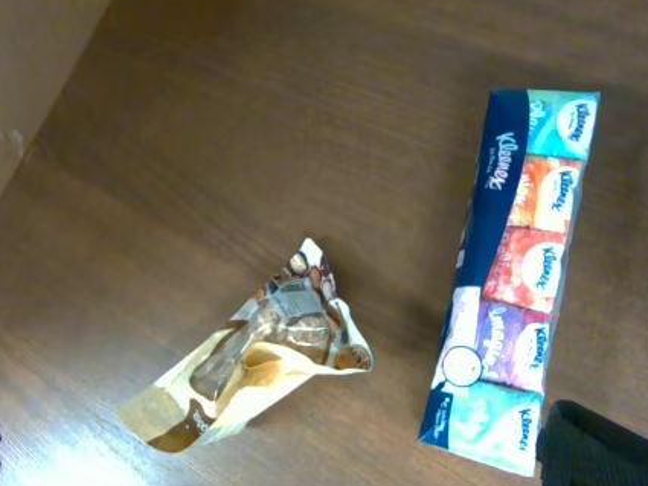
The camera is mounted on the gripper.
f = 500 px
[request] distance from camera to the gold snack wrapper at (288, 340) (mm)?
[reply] 380
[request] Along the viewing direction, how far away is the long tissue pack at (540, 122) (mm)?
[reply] 350
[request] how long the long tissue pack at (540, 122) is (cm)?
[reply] 26.4
